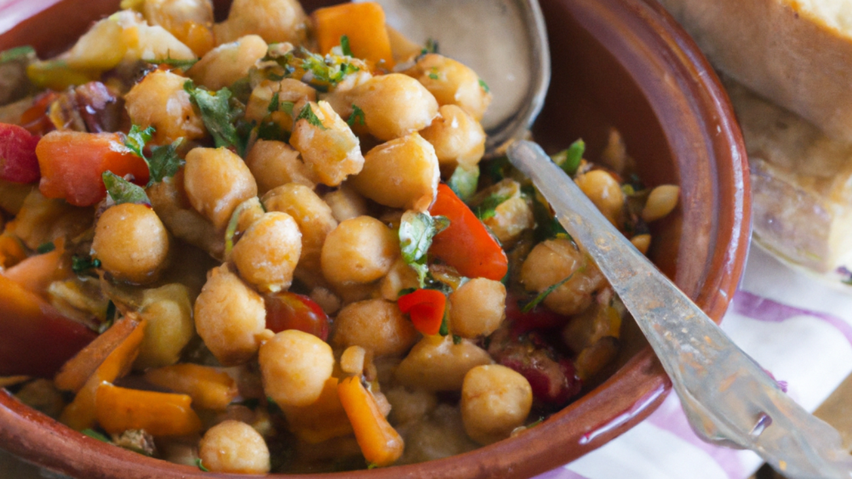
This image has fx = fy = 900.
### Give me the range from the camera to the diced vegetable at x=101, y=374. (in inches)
4.5 in

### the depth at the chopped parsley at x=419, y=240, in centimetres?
12.1 cm

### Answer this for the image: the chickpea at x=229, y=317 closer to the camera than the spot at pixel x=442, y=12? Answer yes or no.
yes

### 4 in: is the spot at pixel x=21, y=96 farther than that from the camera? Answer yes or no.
yes

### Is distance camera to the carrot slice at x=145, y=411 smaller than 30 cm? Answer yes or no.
yes

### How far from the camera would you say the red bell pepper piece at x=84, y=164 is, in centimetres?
12.1 cm

